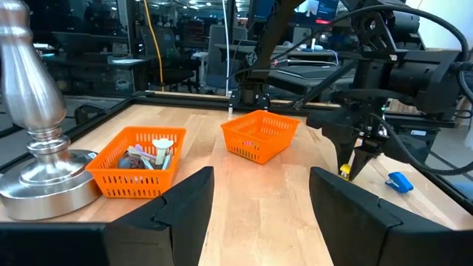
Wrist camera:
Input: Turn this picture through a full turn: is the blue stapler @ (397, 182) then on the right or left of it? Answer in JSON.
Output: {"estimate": "right"}
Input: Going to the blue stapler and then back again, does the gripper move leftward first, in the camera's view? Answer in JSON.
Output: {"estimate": "no"}
